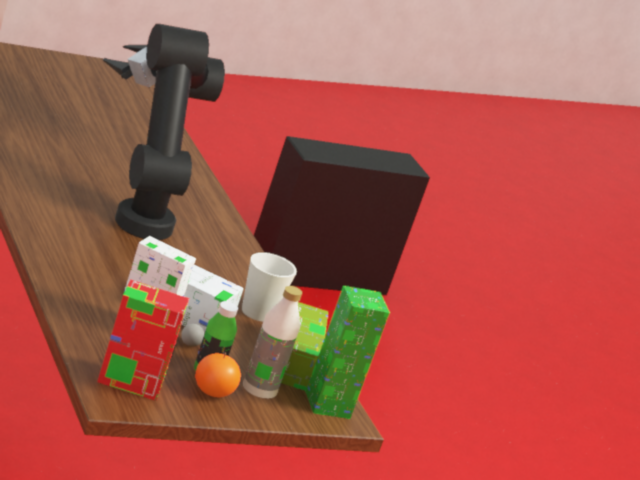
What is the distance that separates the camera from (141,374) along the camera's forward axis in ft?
9.560

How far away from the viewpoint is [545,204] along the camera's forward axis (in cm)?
618.9

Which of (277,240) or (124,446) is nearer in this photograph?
(124,446)

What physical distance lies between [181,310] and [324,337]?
369mm

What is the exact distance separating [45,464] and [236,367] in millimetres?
1016

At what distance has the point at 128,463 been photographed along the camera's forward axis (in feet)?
12.986

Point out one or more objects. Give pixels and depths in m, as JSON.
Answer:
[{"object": "cup", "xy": [266, 284], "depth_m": 3.255}, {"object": "ball", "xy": [192, 335], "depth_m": 3.107}]

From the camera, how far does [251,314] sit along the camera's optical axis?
3.293 meters

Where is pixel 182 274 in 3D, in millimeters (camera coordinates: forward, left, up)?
(3046, 233, -58)

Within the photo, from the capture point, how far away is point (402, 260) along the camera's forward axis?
5394mm

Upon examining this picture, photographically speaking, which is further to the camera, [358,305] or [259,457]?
[259,457]

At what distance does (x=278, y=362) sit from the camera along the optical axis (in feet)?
9.915

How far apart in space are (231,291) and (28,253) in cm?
38.3

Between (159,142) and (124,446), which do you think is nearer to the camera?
(159,142)

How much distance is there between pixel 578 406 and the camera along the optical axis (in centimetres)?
488.7

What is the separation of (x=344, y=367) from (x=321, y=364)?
5.3 cm

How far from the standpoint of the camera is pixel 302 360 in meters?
3.092

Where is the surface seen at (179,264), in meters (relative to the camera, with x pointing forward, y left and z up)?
(3.043, 0.238, -0.041)
